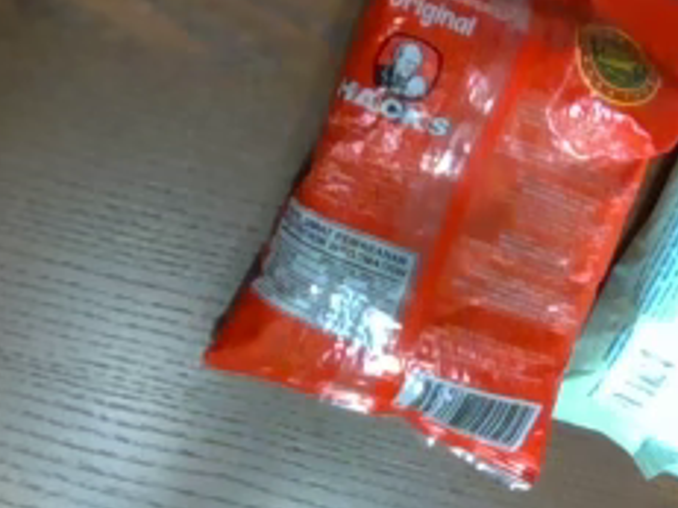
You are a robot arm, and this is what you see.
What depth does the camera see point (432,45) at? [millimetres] About 253 millimetres.
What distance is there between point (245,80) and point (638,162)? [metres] About 0.118 metres.
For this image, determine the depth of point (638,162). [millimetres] About 264 millimetres.
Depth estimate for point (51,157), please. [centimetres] About 29.1 centimetres.
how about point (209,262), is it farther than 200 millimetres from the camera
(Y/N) Y.
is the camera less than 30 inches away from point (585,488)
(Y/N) Y.
